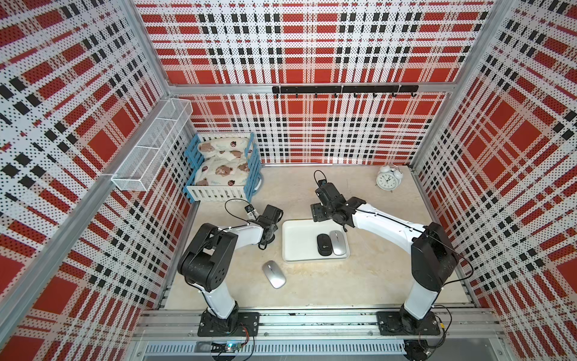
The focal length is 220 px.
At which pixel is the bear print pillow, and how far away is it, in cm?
(236, 147), 109.5 cm
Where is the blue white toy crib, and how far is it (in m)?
(219, 166), 1.091 m
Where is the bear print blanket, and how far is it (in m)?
(211, 171), 1.088 m
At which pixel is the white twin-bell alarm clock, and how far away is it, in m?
(389, 178), 1.065 m
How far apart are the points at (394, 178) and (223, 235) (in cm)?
82.5
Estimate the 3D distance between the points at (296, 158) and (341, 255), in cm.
61.6
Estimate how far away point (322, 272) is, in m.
0.864
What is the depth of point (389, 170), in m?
1.054
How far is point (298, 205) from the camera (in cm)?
109.6
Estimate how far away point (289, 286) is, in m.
0.833
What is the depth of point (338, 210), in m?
0.650
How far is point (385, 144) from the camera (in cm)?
118.4
